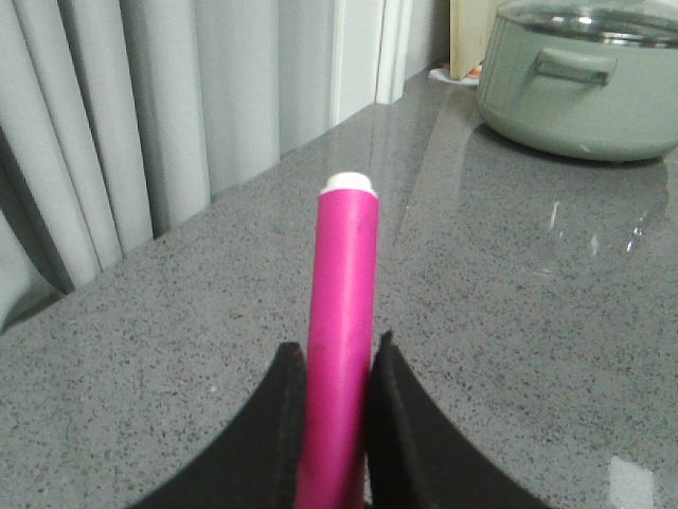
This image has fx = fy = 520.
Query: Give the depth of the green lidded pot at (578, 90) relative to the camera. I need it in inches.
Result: 20.2 inches
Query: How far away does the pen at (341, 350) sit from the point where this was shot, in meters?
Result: 0.108 meters
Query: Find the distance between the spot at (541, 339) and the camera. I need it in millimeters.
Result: 332 millimeters
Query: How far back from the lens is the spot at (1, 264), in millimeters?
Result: 343 millimeters
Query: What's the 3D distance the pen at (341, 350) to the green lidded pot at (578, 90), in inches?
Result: 19.5 inches
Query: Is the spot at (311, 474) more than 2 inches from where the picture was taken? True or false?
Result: true
